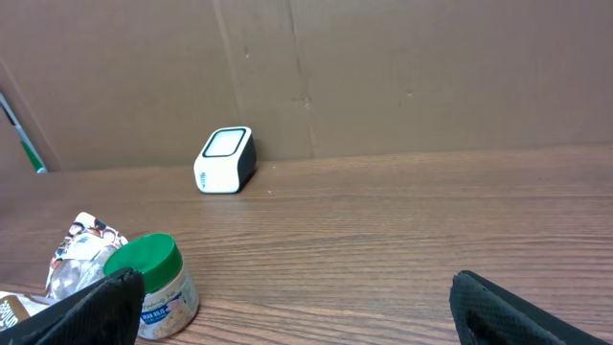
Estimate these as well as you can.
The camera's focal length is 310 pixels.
- How far does the camera sit from the small jar, in mm? Answer in JSON.
- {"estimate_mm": 294}
- Horizontal alignment with the small jar requires moving which way, left or right? Answer in JSON.
- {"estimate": "left"}
